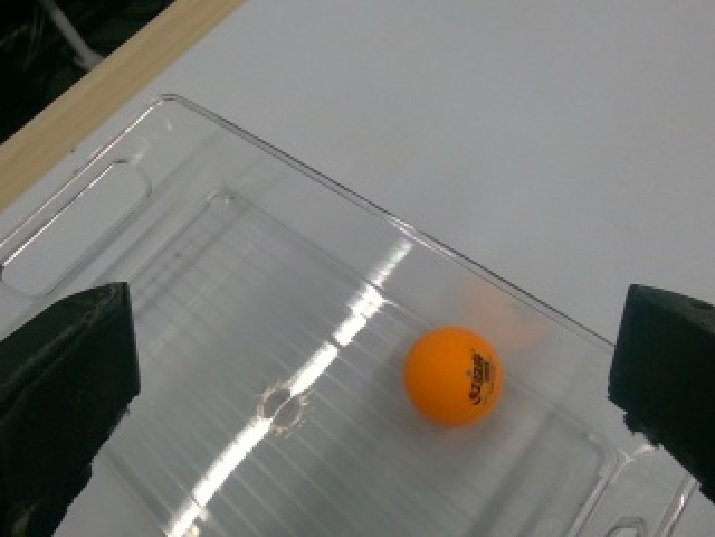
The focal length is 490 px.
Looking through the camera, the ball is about 182 mm away.
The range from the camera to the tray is 294 mm.
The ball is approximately 38 mm in width.
